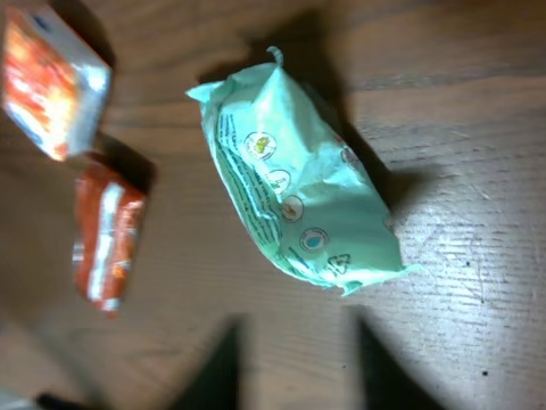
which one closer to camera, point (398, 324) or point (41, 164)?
point (398, 324)

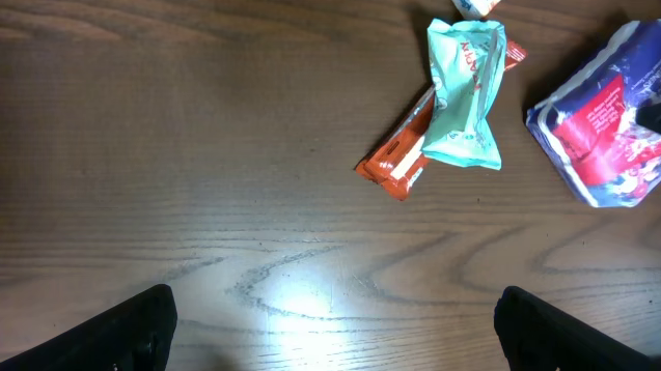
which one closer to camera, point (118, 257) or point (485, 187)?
point (118, 257)

